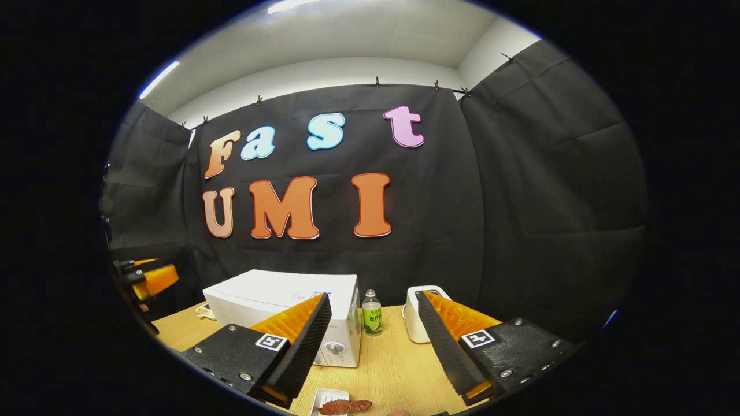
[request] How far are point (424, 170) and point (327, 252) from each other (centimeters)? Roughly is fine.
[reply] 62 cm
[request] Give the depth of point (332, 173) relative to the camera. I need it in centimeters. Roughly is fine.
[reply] 81 cm
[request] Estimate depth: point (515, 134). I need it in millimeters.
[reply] 599 mm
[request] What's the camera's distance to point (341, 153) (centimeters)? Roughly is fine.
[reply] 82 cm
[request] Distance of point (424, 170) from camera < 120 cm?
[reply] Yep
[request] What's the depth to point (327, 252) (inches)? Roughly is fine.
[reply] 31 in
